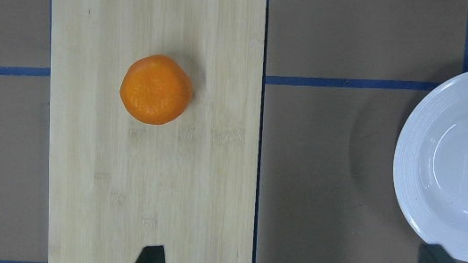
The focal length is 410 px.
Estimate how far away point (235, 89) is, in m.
0.479
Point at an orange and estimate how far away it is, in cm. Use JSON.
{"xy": [155, 89], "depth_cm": 41.1}
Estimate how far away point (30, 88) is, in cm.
48.6
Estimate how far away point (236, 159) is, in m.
0.485
